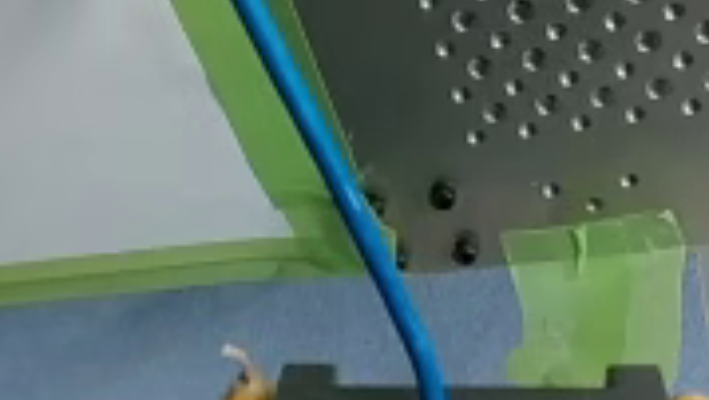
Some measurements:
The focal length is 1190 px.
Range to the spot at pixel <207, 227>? 515 mm.
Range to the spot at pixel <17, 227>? 539 mm.
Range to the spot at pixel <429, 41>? 422 mm.
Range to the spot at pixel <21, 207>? 531 mm.
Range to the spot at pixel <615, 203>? 454 mm.
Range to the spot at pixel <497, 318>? 611 mm.
